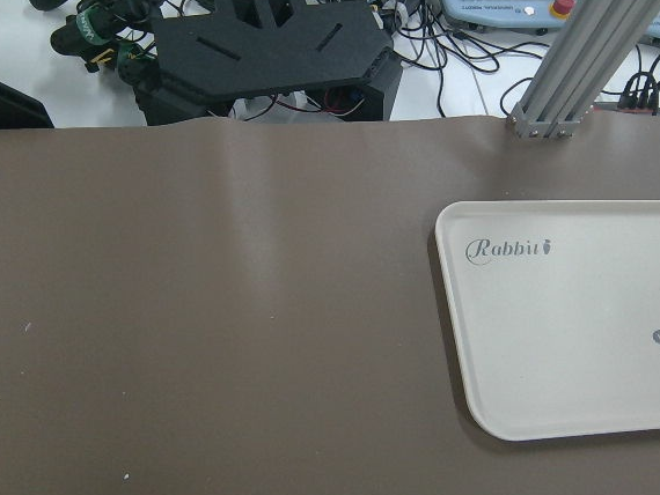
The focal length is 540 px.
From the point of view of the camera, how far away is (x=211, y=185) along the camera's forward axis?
50.7 cm

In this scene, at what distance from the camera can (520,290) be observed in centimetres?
48.6

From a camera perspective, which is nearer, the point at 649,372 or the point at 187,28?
the point at 649,372

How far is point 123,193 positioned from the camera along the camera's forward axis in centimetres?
49.4

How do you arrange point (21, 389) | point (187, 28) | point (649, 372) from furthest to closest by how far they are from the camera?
point (187, 28) → point (649, 372) → point (21, 389)

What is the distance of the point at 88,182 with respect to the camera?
0.497 metres

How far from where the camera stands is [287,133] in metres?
0.546

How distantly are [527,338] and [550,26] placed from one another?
1.821ft

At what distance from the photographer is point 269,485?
0.389 meters

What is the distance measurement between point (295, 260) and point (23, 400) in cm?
23.4

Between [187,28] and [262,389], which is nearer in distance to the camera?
[262,389]

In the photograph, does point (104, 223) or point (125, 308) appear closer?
point (125, 308)

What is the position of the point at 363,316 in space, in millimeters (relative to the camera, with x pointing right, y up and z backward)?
(28, -59, -460)

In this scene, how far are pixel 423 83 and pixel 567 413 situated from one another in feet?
1.608

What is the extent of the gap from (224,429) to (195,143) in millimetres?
271

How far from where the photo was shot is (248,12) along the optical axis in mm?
609

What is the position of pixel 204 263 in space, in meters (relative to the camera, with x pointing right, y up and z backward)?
(-0.109, -0.014, -0.469)

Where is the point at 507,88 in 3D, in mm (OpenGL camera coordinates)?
(254, 227, -766)

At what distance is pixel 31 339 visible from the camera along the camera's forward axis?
1.389 ft

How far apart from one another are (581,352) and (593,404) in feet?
0.148

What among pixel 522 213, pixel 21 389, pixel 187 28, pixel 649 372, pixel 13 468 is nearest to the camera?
pixel 13 468

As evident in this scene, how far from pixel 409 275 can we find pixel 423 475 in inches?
6.62

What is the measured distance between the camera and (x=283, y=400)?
419 millimetres
